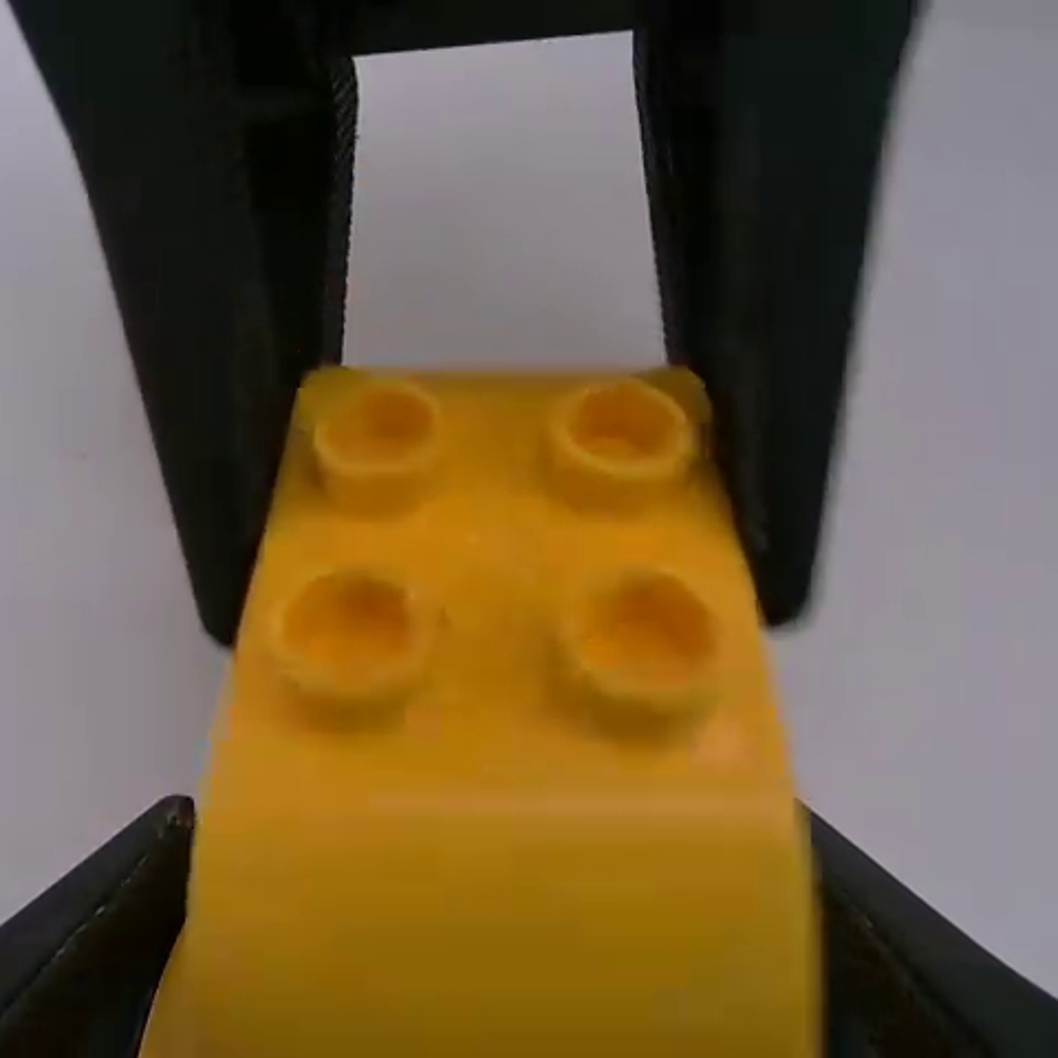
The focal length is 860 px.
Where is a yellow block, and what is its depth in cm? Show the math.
Pixel: (501, 827)
Edges: (221, 713), (774, 713)
Size in pixels = 774 − 221 = 553 px
Physical size ≈ 3.4 cm
Depth = focal length × physical size ÷ size in pixels = 860 × 3.4 ÷ 553 = 5.3 cm
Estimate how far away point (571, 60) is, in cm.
25.5
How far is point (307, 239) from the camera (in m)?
0.08
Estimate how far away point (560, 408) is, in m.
0.06
